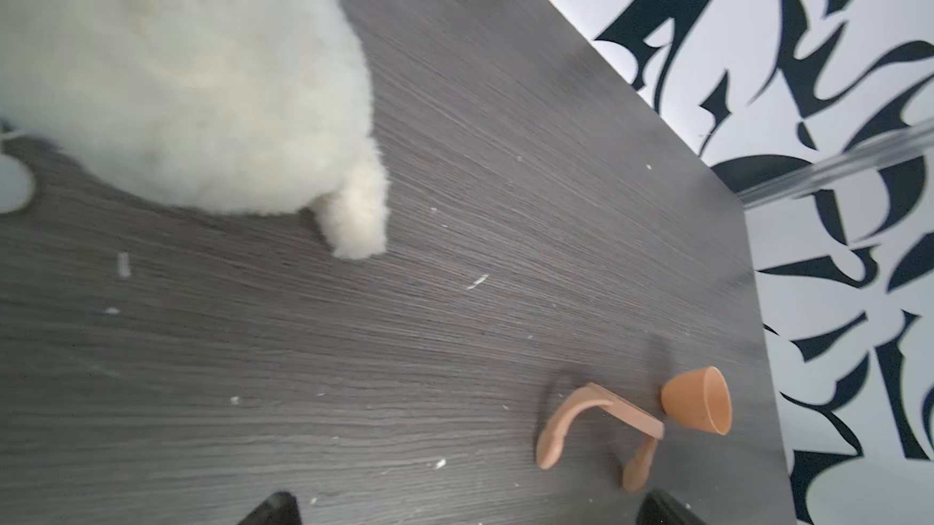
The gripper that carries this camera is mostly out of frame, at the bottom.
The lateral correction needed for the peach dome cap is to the right.
